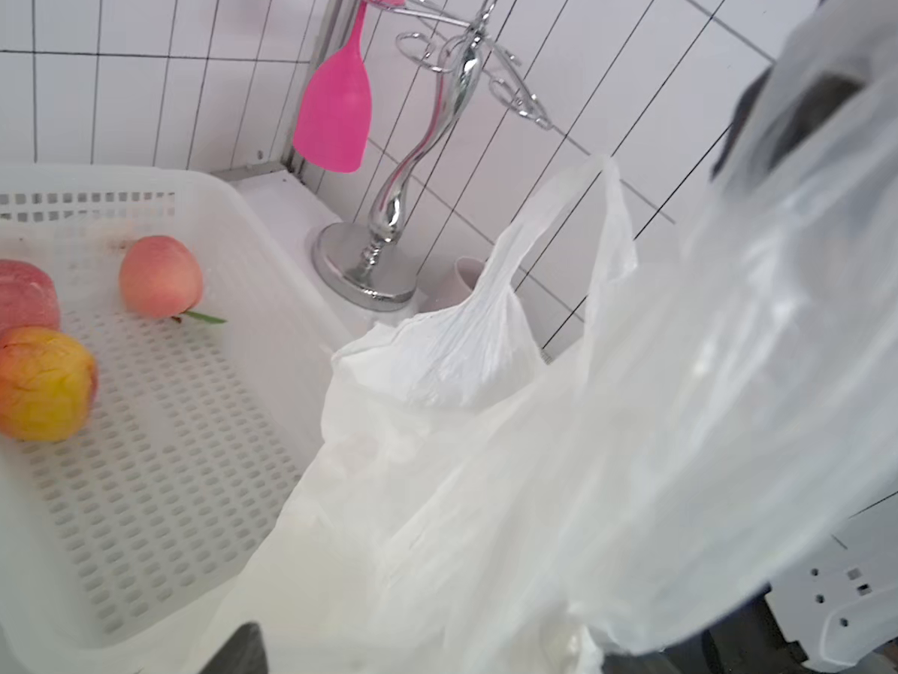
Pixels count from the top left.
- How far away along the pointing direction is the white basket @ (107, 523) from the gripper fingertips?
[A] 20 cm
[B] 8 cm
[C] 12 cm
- A
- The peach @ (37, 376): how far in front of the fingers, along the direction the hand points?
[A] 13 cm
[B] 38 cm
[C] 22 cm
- C
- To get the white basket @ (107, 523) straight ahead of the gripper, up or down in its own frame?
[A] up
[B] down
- B
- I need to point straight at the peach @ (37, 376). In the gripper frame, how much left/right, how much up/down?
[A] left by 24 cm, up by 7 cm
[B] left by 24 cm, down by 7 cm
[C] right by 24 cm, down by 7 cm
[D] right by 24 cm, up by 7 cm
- B
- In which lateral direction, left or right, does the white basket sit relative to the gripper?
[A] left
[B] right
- A
